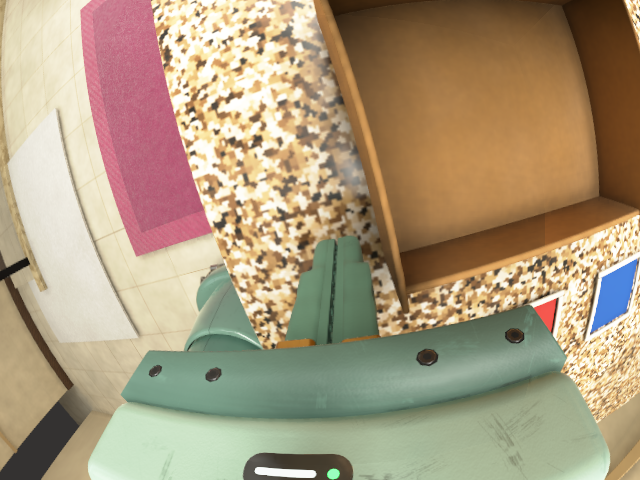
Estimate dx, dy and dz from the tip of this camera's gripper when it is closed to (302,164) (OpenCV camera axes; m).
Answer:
(-0.021, -0.050, 0.004)

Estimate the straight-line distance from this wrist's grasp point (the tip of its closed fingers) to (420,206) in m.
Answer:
0.05

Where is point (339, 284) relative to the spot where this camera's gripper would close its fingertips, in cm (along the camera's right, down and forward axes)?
(-0.3, 1.0, -4.3)

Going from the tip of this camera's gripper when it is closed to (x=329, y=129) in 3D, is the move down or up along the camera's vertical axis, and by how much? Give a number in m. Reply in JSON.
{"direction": "up", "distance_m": 0.068}

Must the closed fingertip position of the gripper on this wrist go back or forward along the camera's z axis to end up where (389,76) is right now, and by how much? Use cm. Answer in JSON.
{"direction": "back", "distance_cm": 1.8}

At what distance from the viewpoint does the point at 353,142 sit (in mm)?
150

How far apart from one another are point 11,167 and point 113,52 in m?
1.23

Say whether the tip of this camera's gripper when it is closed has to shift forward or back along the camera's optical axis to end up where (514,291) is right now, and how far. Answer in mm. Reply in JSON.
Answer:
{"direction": "forward", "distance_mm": 19}

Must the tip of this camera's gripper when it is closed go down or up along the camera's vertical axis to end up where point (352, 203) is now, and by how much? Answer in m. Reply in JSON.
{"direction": "up", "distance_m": 0.028}

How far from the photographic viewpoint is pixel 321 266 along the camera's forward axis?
4.87 inches

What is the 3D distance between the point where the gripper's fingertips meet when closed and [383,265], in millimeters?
35

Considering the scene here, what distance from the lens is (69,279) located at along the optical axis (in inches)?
50.89

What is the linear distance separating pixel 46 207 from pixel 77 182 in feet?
1.20

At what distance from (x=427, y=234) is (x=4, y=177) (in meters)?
2.47

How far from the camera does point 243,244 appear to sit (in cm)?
17.4

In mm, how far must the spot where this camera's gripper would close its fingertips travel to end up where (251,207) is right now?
60

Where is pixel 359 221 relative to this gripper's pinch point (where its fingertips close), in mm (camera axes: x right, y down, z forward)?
(12, -18, 12)

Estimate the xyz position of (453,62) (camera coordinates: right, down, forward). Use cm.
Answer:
(7.5, -9.9, 12.7)

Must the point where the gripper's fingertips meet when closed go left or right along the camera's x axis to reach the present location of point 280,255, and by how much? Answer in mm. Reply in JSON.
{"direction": "left", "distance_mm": 35}

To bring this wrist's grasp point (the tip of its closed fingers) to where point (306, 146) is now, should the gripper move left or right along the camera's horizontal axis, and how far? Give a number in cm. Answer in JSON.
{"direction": "left", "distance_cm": 1.8}
